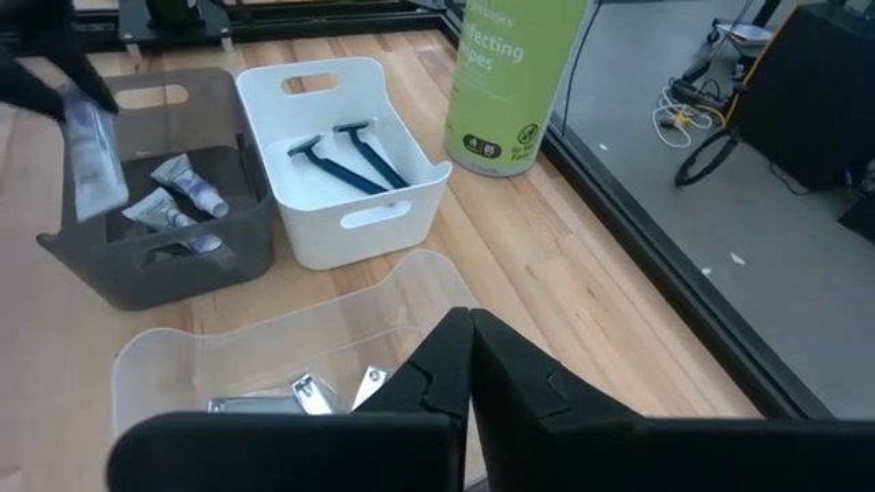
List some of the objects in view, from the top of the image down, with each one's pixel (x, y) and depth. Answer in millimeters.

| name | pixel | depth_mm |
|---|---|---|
| green wipes canister | [513, 55] | 374 |
| white cable | [669, 107] | 2294 |
| dark blue razor | [368, 152] | 457 |
| dark blue razor | [326, 164] | 437 |
| white plastic bin | [328, 223] | 323 |
| gray plastic bin | [131, 265] | 284 |
| clear plastic bin | [335, 340] | 332 |
| silver nail clipper | [313, 395] | 285 |
| silver nail clipper | [268, 405] | 291 |

